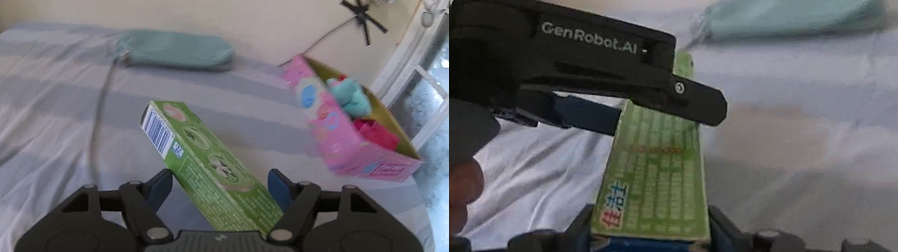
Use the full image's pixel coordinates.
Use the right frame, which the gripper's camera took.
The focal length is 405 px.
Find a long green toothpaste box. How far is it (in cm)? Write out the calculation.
Pixel: (656, 182)
Endpoints: (598, 194), (706, 205)
Size in the image = √((706 − 598)² + (205 − 194)²) = 109 px
Real size ≈ 3.4 cm
Depth = focal length × real size ÷ size in the image = 405 × 3.4 ÷ 109 = 12.6 cm
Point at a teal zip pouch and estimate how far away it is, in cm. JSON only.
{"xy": [798, 13], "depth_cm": 42.0}
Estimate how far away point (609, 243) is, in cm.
10.9
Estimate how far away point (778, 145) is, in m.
0.294
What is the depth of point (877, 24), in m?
0.415
